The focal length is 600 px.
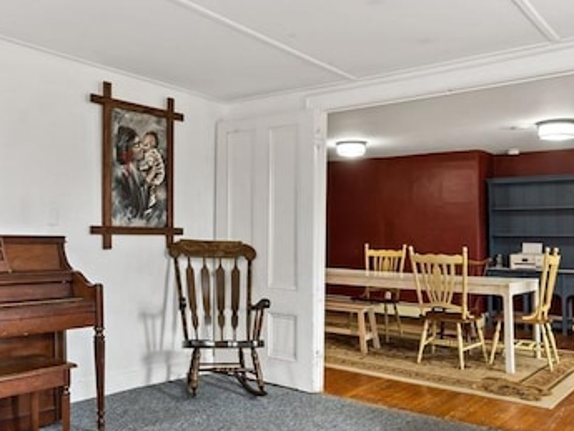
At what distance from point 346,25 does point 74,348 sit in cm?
255

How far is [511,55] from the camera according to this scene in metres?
3.73

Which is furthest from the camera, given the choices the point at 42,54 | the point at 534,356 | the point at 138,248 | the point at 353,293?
the point at 353,293

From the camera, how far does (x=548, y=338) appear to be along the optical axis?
5.65 m

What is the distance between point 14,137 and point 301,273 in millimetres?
2170

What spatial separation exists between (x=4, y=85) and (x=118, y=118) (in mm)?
846

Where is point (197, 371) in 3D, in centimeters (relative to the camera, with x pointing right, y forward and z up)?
(-62, 403, -107)

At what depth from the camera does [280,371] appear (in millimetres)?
4498

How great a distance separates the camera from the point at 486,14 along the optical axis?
10.2 feet

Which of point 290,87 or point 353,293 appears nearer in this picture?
point 290,87

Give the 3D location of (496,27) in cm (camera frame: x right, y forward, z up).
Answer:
(107, 330, 97)

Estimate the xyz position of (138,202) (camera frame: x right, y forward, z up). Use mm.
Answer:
(-1055, 4178, 95)

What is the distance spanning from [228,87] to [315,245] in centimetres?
134

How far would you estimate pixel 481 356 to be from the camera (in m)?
5.88

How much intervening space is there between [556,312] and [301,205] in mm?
4939

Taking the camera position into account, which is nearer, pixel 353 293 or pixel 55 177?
pixel 55 177

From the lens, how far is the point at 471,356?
19.4 feet

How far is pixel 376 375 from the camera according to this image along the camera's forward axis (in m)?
5.02

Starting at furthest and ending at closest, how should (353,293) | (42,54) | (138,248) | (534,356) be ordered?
(353,293), (534,356), (138,248), (42,54)

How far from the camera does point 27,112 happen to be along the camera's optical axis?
11.5 feet

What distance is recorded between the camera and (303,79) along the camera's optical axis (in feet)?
14.1

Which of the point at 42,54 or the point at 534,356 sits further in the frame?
the point at 534,356

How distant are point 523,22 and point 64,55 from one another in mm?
2610
